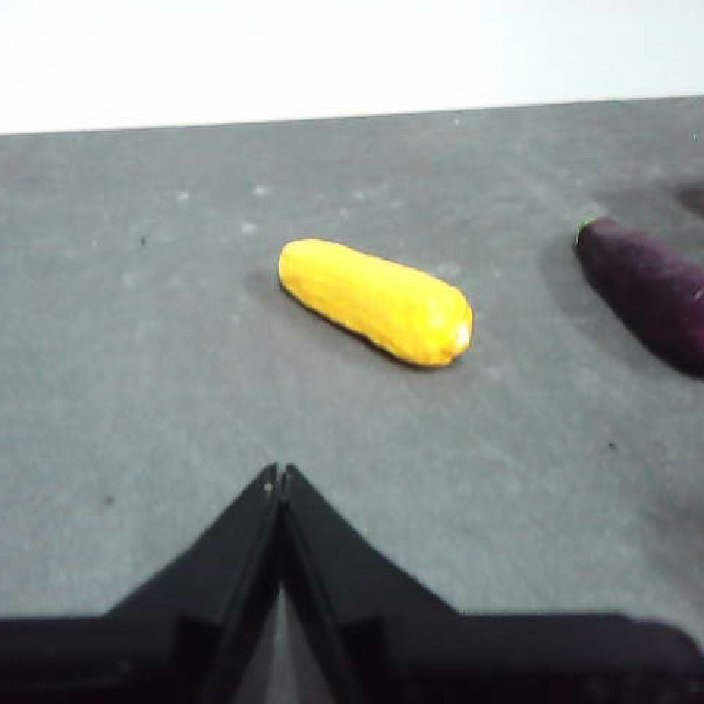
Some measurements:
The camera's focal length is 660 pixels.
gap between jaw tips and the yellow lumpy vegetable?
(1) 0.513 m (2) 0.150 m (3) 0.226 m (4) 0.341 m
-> 3
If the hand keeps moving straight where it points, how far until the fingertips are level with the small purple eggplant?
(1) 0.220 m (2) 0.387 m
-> 1
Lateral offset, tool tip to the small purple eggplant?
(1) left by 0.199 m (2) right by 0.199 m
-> 2
